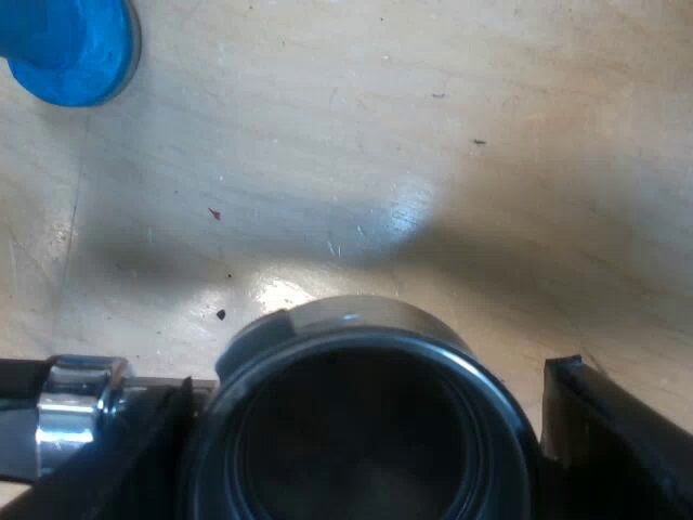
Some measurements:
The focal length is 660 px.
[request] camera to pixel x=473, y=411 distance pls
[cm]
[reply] 12.4 cm
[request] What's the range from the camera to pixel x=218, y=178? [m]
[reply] 0.249 m
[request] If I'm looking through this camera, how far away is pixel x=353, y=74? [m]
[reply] 0.234 m
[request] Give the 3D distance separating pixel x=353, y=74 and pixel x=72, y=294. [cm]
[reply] 14.2 cm
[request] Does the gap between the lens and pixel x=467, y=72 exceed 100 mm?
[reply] Yes
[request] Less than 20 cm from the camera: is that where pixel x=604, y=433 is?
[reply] Yes
